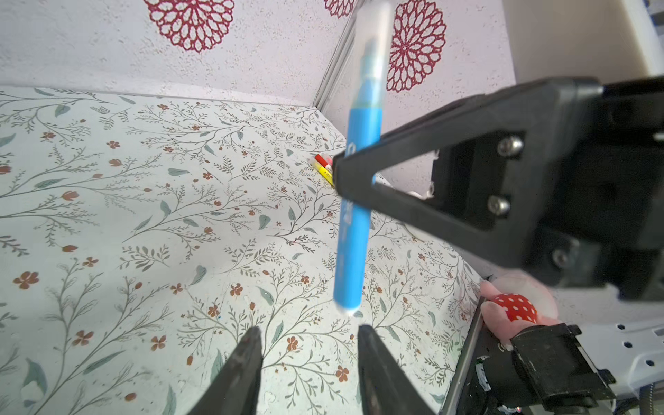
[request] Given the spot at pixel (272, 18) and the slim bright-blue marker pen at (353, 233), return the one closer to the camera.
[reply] The slim bright-blue marker pen at (353, 233).
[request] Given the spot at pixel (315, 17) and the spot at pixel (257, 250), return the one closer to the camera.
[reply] The spot at pixel (257, 250).
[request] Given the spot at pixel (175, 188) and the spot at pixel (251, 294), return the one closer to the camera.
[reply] The spot at pixel (251, 294).
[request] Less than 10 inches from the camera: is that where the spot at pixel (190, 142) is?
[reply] No.
